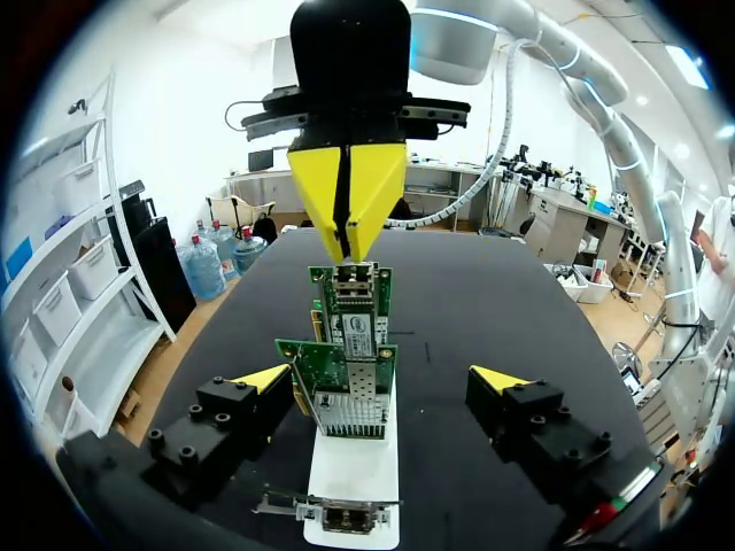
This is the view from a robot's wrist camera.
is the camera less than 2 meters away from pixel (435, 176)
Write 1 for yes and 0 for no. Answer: 0
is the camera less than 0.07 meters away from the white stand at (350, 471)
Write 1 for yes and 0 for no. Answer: 0
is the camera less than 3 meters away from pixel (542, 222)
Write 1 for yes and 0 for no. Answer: 1
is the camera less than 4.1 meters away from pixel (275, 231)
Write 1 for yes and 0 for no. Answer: 1
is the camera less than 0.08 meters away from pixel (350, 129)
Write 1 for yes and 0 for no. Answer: 0
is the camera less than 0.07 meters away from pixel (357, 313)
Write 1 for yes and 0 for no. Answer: 0
